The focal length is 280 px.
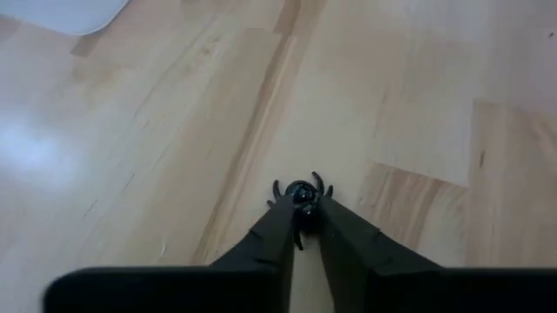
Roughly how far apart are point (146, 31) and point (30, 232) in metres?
0.12

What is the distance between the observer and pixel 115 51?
0.16 metres

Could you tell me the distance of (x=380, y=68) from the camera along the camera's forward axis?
0.15 meters

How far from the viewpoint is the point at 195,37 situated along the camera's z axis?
0.526 feet

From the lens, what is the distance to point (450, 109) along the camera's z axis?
0.439 ft

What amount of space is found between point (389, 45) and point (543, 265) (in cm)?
11.9

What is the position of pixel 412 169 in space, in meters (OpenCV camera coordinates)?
(0.057, 0.004, 0.123)

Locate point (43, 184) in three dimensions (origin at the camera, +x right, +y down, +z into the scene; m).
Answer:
(-0.107, 0.012, 0.126)

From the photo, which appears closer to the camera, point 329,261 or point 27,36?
point 329,261

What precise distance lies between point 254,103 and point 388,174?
0.07 meters

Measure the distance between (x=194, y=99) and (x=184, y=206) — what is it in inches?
2.18

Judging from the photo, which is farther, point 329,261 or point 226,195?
point 226,195

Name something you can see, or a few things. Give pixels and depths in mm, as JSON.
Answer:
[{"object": "black spider trinket", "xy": [303, 193], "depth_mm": 117}]

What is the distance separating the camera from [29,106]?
0.14 meters

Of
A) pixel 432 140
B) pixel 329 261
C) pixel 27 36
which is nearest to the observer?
pixel 329 261

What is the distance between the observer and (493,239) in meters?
0.11

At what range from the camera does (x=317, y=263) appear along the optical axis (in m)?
0.11

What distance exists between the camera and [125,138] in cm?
13.5
